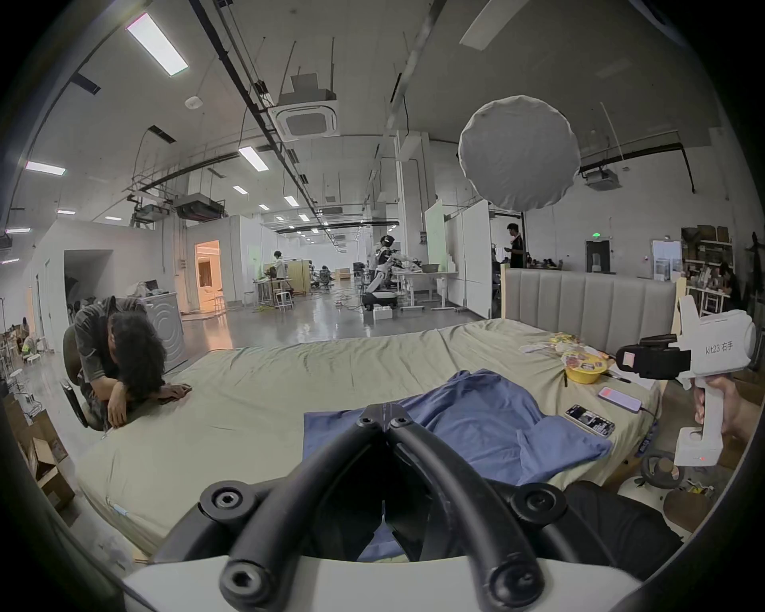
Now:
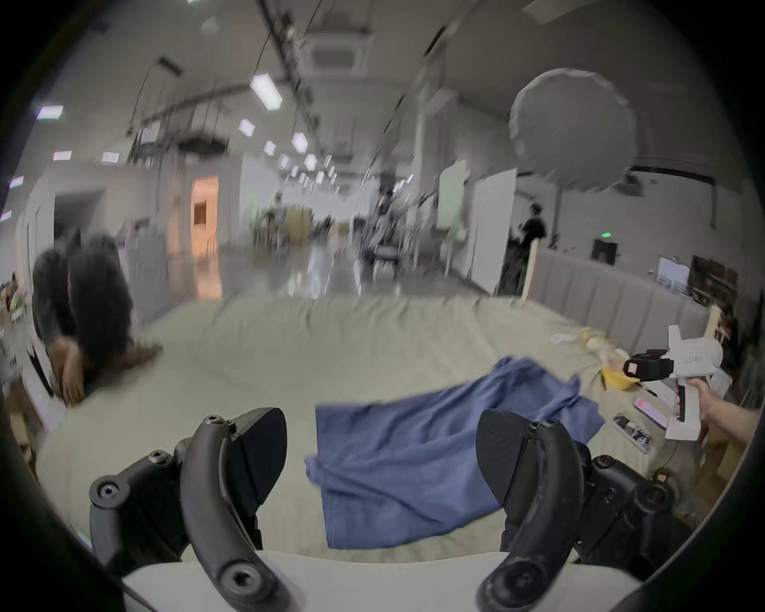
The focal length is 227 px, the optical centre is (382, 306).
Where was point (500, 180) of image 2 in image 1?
[476, 210]
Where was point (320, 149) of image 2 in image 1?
[311, 203]
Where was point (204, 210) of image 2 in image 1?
[209, 271]
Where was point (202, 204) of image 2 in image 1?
[206, 265]
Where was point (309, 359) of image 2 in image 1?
[305, 387]
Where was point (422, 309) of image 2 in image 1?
[401, 342]
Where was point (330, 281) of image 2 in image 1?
[338, 326]
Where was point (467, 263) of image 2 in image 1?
[461, 293]
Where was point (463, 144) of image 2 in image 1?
[444, 179]
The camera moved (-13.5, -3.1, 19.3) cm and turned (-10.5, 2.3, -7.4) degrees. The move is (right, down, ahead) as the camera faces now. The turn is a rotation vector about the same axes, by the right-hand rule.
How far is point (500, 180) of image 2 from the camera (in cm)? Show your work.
In image 1: (476, 210)
Lens distortion: too large to triangulate
Estimated depth ≈ 261.2 cm
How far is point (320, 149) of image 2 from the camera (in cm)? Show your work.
In image 1: (311, 203)
Lens distortion: too large to triangulate
Estimated depth ≈ 582.6 cm
